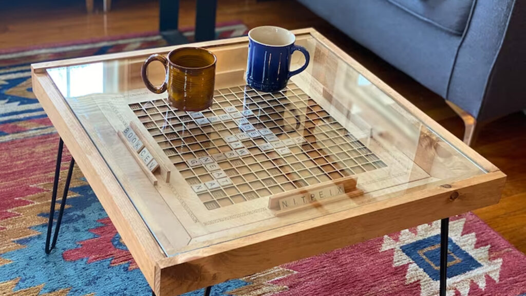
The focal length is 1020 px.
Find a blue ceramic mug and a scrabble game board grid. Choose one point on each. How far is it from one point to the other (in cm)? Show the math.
Blue ceramic mug: pixel (271, 58), depth ≈ 169.4 cm
Scrabble game board grid: pixel (256, 162), depth ≈ 156.7 cm
Gap across the image ≈ 17.2 cm
Depth gap = 169.4 - 156.7 = 12.7 cm
Total distance = √(gap across the image² + depth gap²) = √(17.2² + 12.7²) = 21.4 cm
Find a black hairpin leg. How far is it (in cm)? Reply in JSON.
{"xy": [55, 199], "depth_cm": 179.8}
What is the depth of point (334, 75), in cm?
181.9
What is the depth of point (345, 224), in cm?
144.0
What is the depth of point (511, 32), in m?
2.101
